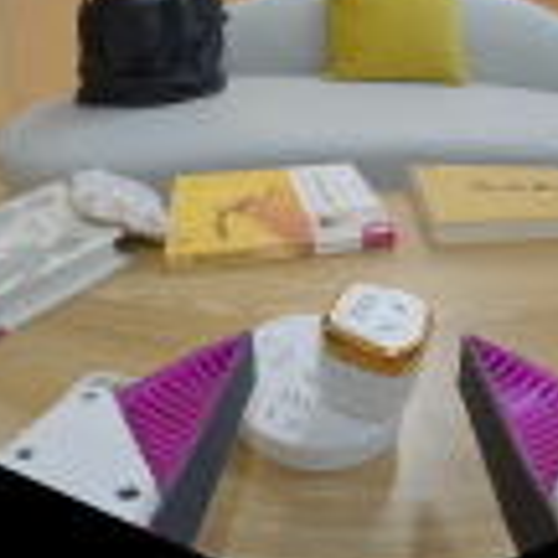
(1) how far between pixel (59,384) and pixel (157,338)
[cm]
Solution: 8.4 centimeters
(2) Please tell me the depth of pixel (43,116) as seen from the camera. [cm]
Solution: 94.5 centimeters, roughly.
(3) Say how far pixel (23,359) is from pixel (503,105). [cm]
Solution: The distance is about 110.8 centimeters.
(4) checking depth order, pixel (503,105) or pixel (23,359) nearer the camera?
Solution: It's pixel (23,359).
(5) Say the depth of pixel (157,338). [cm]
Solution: Maybe 32.0 centimeters.
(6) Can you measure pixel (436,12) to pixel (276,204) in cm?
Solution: Around 100.0 centimeters.
